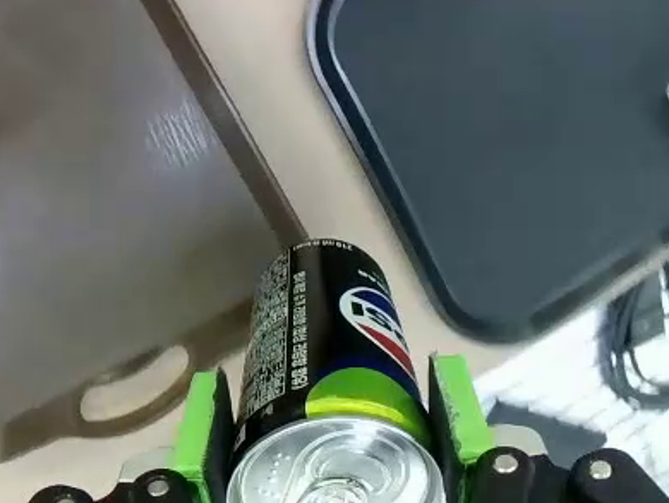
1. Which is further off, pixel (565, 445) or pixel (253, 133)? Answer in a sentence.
Pixel (565, 445), it's more distant.
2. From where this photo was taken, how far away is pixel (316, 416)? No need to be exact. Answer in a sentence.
That's 127 millimetres.
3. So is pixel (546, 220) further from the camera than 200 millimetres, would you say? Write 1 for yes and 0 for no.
1
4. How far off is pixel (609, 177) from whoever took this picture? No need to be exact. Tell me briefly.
Looks like 386 millimetres.
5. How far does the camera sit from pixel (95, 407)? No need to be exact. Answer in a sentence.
Its depth is about 379 millimetres.
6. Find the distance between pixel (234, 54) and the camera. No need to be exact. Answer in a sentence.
Its depth is about 338 millimetres.
